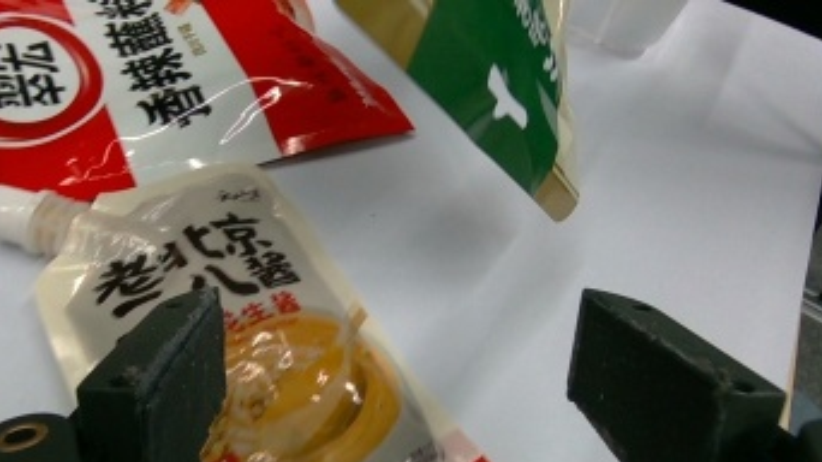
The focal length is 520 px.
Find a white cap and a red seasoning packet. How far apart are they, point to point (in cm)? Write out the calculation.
White cap: pixel (8, 203), depth ≈ 16.2 cm
Red seasoning packet: pixel (70, 97), depth ≈ 21.3 cm
Gap in the image plane ≈ 5.3 cm
Depth gap = 21.3 - 16.2 = 5.1 cm
Total distance = √(gap in the image plane² + depth gap²) = √(5.3² + 5.1²) = 7.4 cm
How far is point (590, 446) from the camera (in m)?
0.16
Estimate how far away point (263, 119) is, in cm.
21.8
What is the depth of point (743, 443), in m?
0.07
